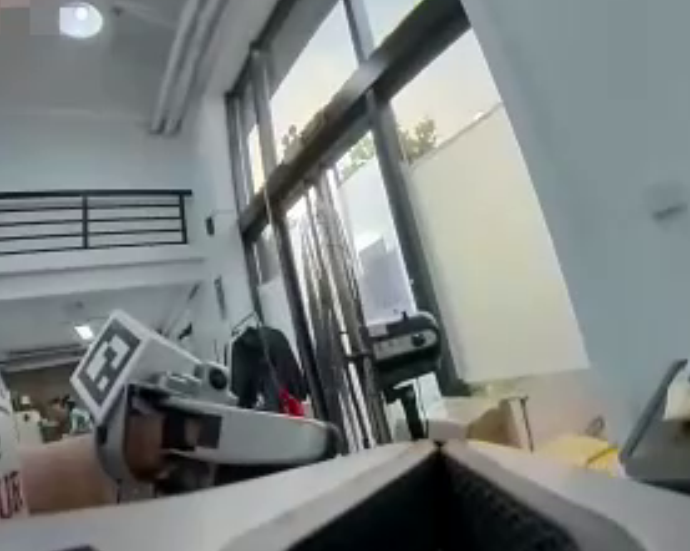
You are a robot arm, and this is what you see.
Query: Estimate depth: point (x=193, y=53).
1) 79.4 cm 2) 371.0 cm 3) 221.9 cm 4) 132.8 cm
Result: 2
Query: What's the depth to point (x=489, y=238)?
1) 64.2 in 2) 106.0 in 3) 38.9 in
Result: 1
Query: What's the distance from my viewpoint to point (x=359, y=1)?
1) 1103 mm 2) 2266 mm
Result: 2
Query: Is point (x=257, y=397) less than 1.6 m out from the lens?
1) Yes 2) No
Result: 2
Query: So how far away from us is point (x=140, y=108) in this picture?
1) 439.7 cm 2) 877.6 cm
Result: 1
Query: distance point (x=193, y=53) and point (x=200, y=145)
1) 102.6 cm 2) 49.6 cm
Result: 1
